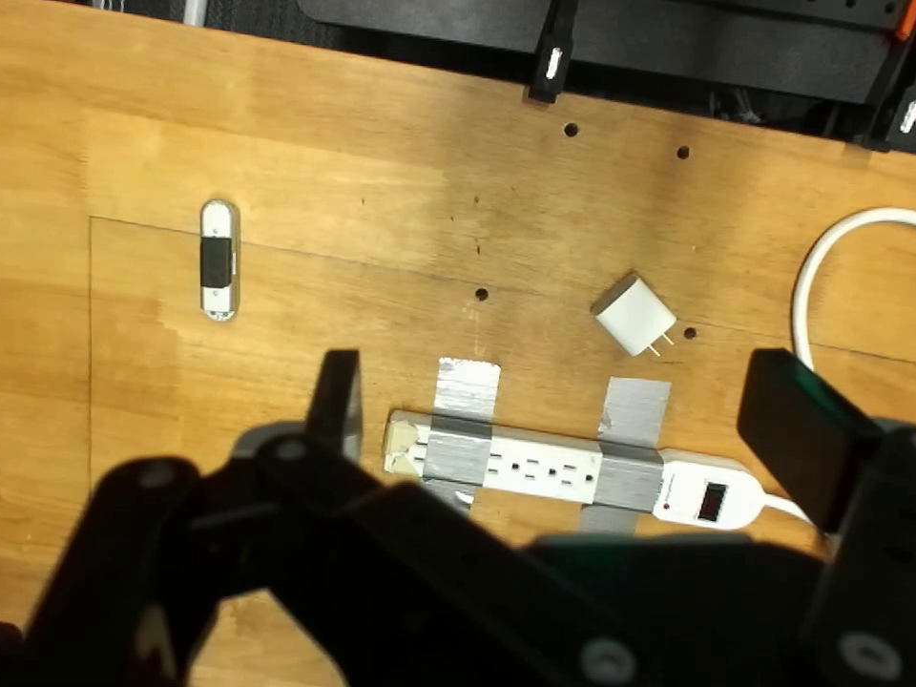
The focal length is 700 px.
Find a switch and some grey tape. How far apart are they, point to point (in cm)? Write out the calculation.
Switch: pixel (710, 502), depth ≈ 53.4 cm
Grey tape: pixel (634, 478), depth ≈ 53.1 cm
Offset across the image ≈ 6.2 cm
Depth offset = 53.4 - 53.1 = 0.3 cm
Distance = √(offset across the image² + depth offset²) = √(6.2² + 0.3²) = 6.2 cm
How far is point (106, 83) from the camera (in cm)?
51.2
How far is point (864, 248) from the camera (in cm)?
50.3
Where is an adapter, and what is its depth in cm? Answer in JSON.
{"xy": [634, 316], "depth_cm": 50.5}
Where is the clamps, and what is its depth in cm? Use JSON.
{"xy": [556, 56], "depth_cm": 47.1}
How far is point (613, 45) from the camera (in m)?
0.48
